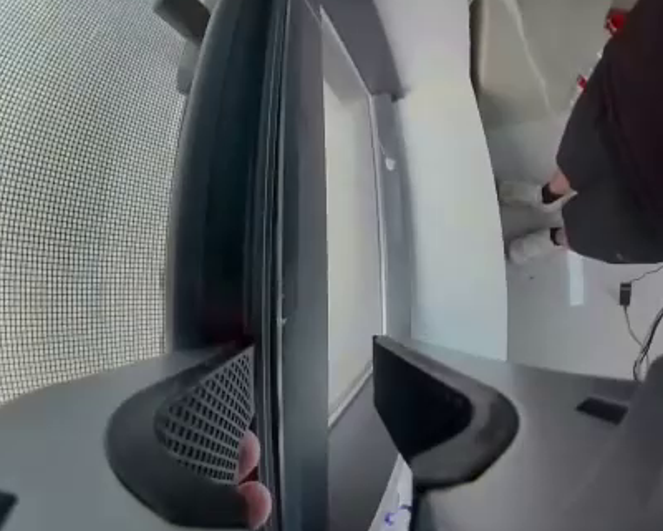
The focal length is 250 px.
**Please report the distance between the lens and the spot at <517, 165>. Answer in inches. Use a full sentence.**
From where the picture was taken, the spot at <517, 165> is about 37 in away.

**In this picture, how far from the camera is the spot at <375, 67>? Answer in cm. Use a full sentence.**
Measured from the camera, the spot at <375, 67> is 64 cm away.

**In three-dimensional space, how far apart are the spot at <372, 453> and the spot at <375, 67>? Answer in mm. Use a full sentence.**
The Euclidean distance from the spot at <372, 453> to the spot at <375, 67> measures 947 mm.

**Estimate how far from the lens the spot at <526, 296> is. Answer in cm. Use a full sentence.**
From where the picture was taken, the spot at <526, 296> is about 95 cm away.

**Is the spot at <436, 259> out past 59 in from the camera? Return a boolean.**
false

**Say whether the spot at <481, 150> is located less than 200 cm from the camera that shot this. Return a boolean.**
true

